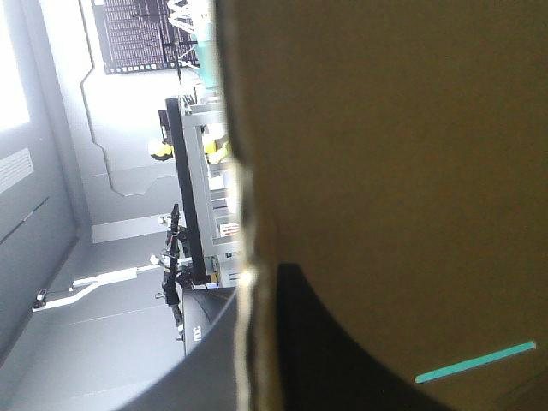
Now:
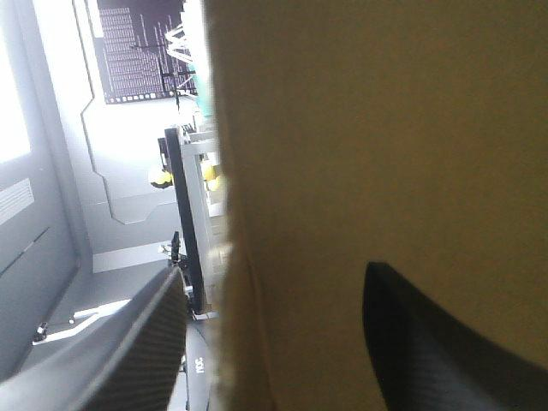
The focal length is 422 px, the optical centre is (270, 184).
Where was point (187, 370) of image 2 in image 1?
[184, 338]
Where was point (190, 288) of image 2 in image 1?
[189, 259]
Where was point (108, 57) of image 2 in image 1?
[108, 26]
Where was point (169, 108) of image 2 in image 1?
[170, 79]
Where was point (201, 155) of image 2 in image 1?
[202, 127]
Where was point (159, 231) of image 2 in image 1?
[159, 203]
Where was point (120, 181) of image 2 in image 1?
[120, 153]
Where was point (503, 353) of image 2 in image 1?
on the gripper
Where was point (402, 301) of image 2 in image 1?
on the gripper
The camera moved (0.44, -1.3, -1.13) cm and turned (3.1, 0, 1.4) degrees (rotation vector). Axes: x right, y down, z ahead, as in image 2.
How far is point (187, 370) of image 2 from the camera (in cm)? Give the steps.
In image 1: (184, 338)
Lens distortion: small
With the camera's turn undone = (184, 338) rotated by (-3.1, 0, -1.4) degrees = (186, 367)
Parallax in y = 367 - 370 = -3 px, too small to triangulate
Depth by eye ~ 188.1 cm
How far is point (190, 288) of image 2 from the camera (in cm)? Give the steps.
In image 1: (189, 259)
Lens distortion: small
With the camera's turn undone = (189, 259) rotated by (-3.1, 0, -1.4) degrees = (190, 285)
Parallax in y = 285 - 288 = -3 px, too small to triangulate
Depth by eye ~ 225.7 cm
